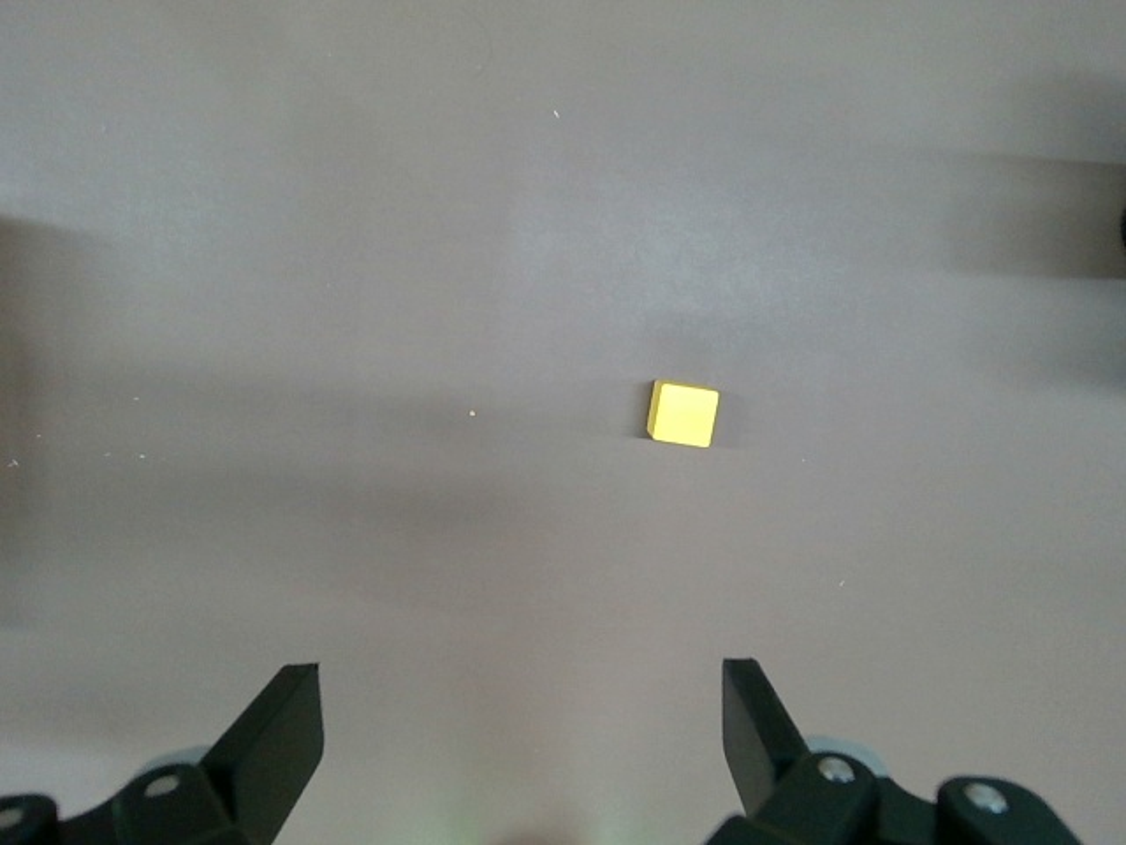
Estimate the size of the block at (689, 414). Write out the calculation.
Physical span ~ 5.7 cm
Endpoints: (649, 408), (715, 419)
Span in the image = sqrt((715 - 649)**2 + (419 - 408)**2) = 67 px
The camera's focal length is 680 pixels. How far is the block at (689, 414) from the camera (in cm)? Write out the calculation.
Distance from the camera = focal length * physical span / span in the image = 680 * 5.7 / 67 = 57.9 cm
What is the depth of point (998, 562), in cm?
65.3
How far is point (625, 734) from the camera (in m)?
0.682
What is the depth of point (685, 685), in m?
0.673
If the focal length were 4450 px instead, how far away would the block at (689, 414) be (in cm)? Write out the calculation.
Distance from the camera = focal length * physical span / span in the image = 4450 * 5.7 / 67 = 378.6 cm
